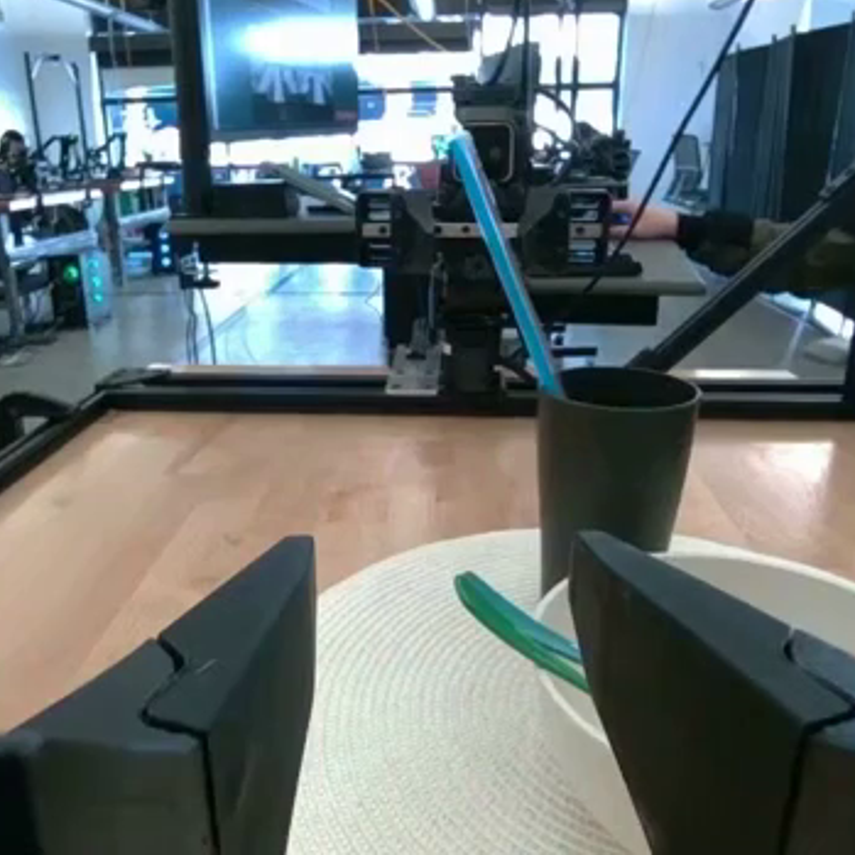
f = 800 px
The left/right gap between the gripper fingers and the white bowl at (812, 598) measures 176 millimetres to the right.
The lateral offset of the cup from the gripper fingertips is 102 millimetres to the right.
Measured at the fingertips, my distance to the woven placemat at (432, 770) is 248 millimetres.
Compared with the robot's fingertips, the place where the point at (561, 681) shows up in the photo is lower.
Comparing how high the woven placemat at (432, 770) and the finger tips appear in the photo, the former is lower.
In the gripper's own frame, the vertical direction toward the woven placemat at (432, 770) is down.
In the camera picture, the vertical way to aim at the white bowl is down.
